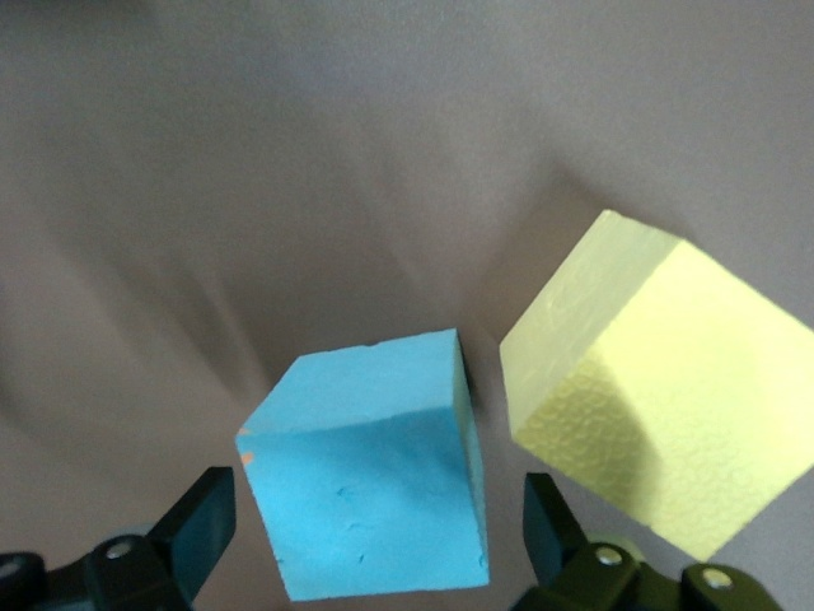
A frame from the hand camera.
Query: Sweeping your eyes across the image from left to right, which do you reach first, the yellow block at (659, 381) or the blue block at (360, 451)?
Result: the blue block
Query: The yellow block at (659, 381) gets reached by a sideways scan starting at the image centre if the scan goes which way, right or left?
Result: right
